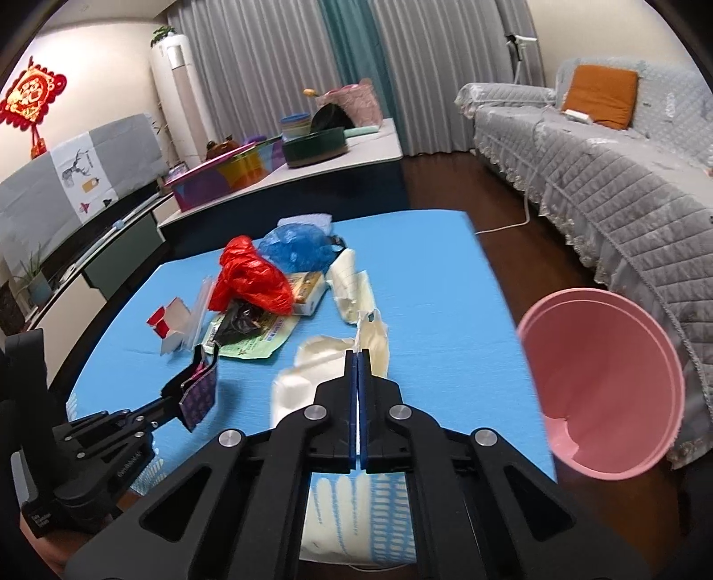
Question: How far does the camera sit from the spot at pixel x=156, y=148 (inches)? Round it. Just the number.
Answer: 52

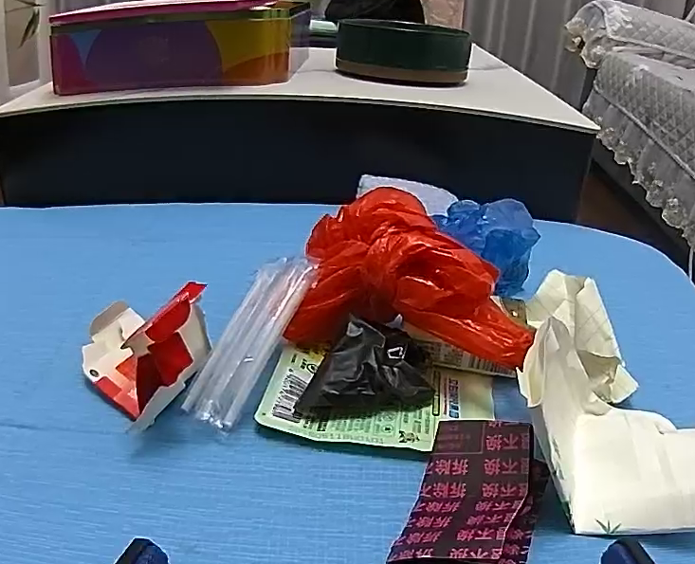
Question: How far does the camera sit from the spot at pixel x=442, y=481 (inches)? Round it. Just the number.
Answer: 10

